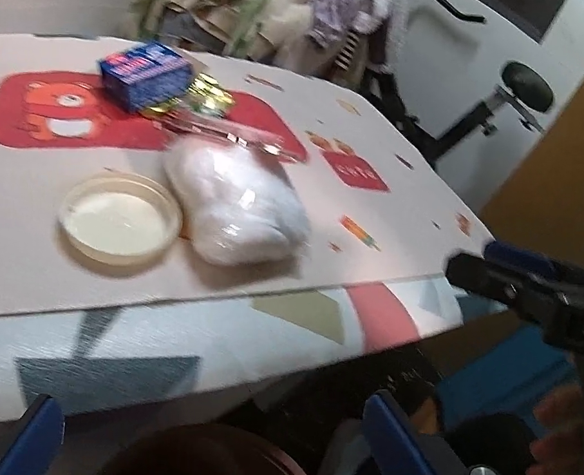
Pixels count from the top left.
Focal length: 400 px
Which is the more distant of the point at x=335, y=223 and the point at x=277, y=183? Reply in plain English. The point at x=335, y=223, I'd say.
Which is the more distant of the point at x=499, y=74 and the point at x=338, y=95? Reply in plain English. The point at x=499, y=74, I'd say.
Which is the more distant of the point at x=298, y=385 and the point at x=72, y=271? Reply in plain English. The point at x=298, y=385, I'd say.
